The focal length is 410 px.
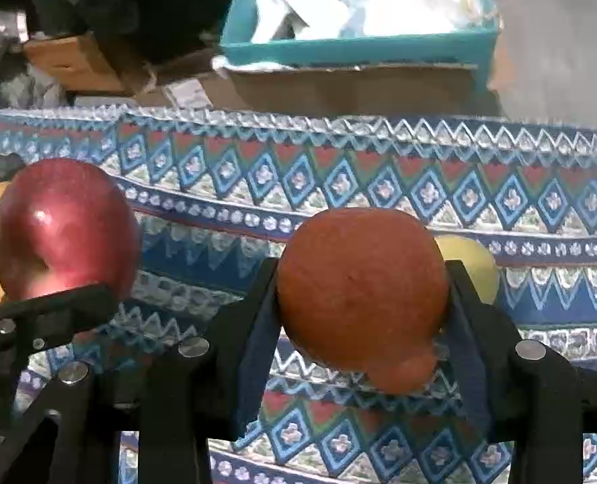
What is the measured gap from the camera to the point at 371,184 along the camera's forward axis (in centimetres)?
33.5

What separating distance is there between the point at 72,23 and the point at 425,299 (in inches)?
32.26

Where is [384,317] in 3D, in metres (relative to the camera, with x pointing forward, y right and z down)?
(0.091, 0.019, 0.017)

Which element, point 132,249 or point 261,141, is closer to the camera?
point 132,249

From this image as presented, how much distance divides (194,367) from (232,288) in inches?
10.31

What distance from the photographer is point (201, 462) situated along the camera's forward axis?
61mm

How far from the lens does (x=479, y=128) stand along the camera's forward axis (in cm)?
31.5

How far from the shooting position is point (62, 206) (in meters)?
0.138

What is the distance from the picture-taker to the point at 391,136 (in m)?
0.333

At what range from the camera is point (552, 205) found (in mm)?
292

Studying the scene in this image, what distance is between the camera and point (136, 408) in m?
0.073

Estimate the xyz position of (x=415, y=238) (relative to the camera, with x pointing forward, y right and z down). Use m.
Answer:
(0.095, 0.027, 0.000)

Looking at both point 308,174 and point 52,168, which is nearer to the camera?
point 52,168

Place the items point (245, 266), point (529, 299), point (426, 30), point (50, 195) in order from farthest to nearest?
point (426, 30) > point (245, 266) > point (529, 299) > point (50, 195)

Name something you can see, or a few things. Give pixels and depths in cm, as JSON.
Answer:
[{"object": "orange-red fruit", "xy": [361, 294], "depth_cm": 9.1}]

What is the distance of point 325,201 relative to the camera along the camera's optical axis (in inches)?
13.51

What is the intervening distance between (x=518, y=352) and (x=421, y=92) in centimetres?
49.1

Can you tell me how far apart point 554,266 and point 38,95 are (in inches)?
46.36
